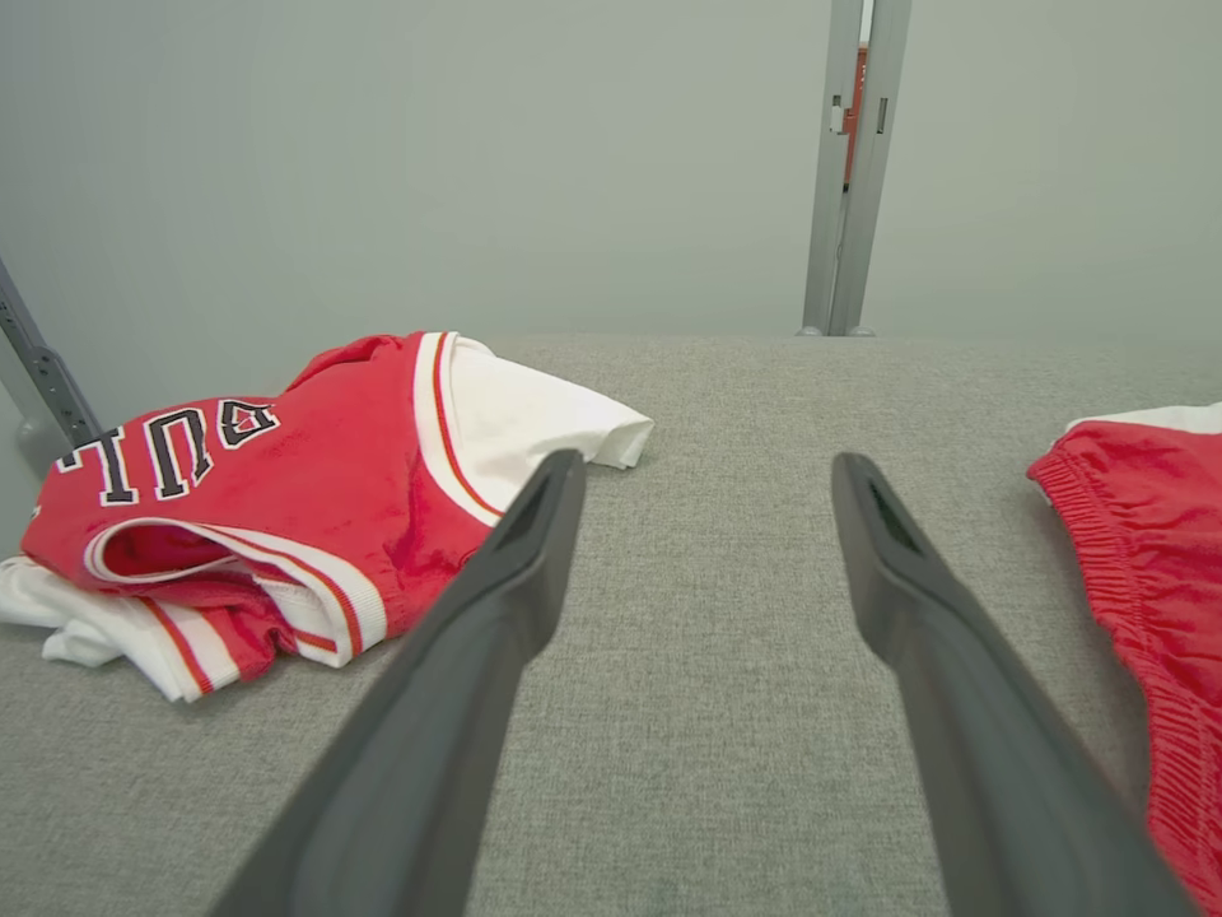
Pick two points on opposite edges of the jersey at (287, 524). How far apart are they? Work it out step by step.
True span: about 26.2 cm
Endpoints: (7, 622), (627, 407)
Apparent span = sqrt((627 - 7)^2 + (622 - 407)^2) = 656 px
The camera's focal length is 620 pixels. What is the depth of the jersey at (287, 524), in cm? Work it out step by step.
Distance = focal length * true span / apparent span = 620 * 26.2 / 656 = 24.8 cm
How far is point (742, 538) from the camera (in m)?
0.262
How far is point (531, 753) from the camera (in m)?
0.191
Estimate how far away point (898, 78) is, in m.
0.636
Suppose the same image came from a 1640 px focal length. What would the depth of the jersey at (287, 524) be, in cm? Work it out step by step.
Distance = focal length * true span / apparent span = 1640 * 26.2 / 656 = 65.5 cm
